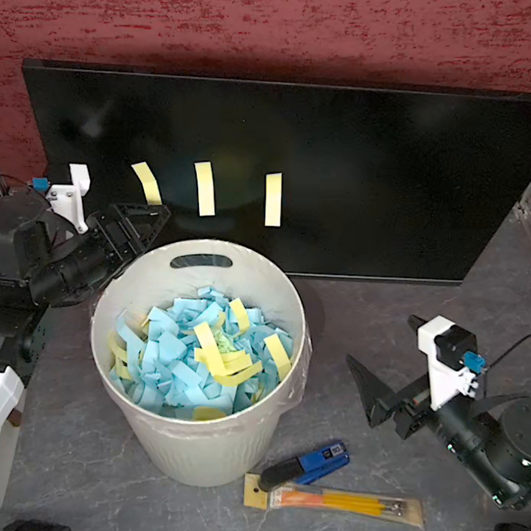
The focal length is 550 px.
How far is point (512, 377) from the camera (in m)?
0.96
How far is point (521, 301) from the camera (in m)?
1.06
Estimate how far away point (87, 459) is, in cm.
86.3
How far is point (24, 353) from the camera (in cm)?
51.2
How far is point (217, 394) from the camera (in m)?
0.72
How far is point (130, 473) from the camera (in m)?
0.85
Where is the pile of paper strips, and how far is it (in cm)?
(205, 354), 71.7 cm
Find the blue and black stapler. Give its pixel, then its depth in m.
(311, 467), 0.866 m
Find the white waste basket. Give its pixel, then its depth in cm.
(237, 449), 71.2 cm
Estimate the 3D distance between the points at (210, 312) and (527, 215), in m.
0.88
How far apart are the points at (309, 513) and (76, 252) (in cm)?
52.5
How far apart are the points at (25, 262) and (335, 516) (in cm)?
59.1
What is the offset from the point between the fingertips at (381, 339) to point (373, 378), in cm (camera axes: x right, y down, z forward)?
-2.4, 3.2, -5.9
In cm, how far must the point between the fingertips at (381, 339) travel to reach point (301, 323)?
9.5
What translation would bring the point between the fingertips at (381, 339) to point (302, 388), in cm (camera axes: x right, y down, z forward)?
-9.1, 6.3, 1.9
